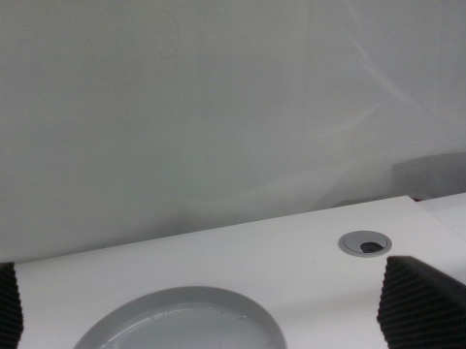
Prompt: How far ahead along the tool axis is the round grey grommet at pixel <363, 243> from the TCP?
Options: 0.174 meters | 0.357 meters
Response: 0.357 meters

Prompt: How far laterally do the gripper fingers have to travel to be aligned with the round grey grommet at pixel <363, 243>?
Options: left by 0.200 meters | right by 0.200 meters
Response: right by 0.200 meters

